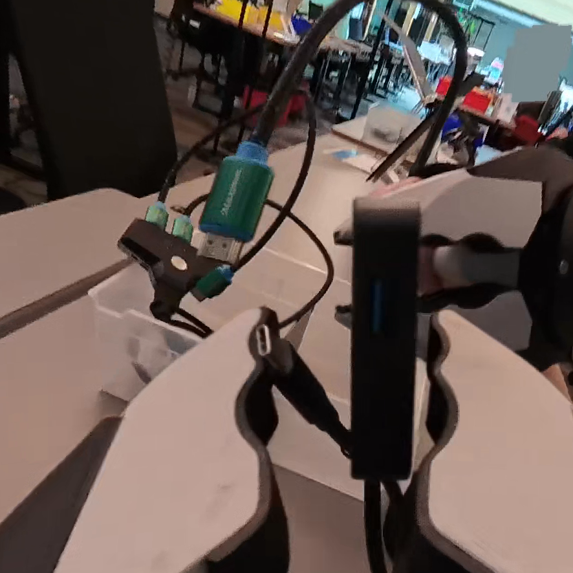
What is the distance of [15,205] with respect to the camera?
217.0 centimetres

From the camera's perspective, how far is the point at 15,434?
16.58 inches

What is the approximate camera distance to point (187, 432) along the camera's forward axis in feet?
0.292

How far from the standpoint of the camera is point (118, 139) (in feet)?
3.693

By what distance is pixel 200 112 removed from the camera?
4632 mm
